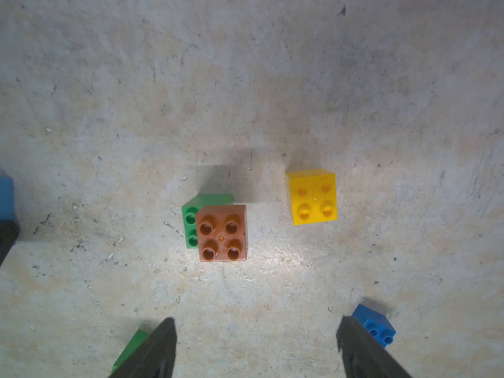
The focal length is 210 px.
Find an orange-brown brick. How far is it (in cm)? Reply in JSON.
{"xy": [222, 232], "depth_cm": 13.7}
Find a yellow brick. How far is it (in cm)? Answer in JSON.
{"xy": [314, 196], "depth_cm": 14.9}
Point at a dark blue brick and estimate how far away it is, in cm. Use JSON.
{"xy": [375, 325], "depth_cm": 19.6}
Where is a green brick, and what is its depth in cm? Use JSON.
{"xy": [191, 213], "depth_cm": 15.0}
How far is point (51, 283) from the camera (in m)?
0.218
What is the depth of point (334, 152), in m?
0.179
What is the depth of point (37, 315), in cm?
22.8
